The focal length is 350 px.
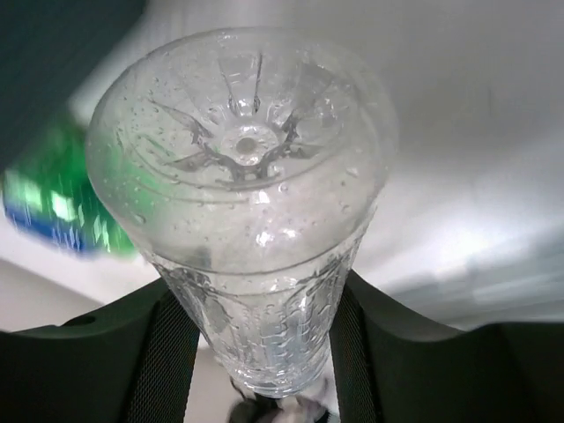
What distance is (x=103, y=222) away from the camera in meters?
0.247

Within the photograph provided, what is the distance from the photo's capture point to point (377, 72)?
0.139 meters

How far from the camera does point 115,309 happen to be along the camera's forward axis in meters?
0.084

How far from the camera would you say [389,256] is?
0.819 ft

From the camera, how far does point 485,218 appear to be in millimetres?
187

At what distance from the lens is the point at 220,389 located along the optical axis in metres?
0.985

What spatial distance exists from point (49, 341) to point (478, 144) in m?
0.165

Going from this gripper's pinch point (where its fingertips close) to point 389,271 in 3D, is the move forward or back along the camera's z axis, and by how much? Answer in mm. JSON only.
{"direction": "forward", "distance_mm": 120}

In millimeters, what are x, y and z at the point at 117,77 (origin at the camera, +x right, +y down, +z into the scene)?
(-91, -78, 190)

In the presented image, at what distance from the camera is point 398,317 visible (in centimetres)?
7.8

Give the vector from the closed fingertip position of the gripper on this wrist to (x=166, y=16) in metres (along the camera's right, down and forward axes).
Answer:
(-0.045, -0.104, 0.000)

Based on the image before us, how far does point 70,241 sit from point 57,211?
45mm

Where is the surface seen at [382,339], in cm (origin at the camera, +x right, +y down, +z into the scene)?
(1.9, 2.4, 6.6)

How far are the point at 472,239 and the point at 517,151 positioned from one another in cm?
7.2

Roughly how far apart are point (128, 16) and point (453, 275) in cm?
24.4

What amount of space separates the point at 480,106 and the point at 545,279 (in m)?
0.143

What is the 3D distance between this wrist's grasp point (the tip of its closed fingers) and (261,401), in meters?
0.621

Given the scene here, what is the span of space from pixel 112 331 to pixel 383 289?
0.868ft

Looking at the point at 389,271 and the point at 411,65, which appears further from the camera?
the point at 389,271

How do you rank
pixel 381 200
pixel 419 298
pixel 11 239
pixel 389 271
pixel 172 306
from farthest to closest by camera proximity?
pixel 11 239 > pixel 419 298 > pixel 389 271 > pixel 381 200 > pixel 172 306

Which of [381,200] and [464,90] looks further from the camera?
[381,200]

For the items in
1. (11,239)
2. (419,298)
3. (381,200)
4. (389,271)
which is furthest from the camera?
(11,239)

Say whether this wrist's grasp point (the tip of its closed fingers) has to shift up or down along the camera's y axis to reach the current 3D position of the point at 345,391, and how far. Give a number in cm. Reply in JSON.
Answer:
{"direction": "down", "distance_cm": 3.6}

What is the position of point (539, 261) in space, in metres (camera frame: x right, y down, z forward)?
(0.152, 0.026, 0.202)

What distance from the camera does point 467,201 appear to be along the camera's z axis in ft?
0.592

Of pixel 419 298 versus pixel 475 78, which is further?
pixel 419 298

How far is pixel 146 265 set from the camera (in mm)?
470
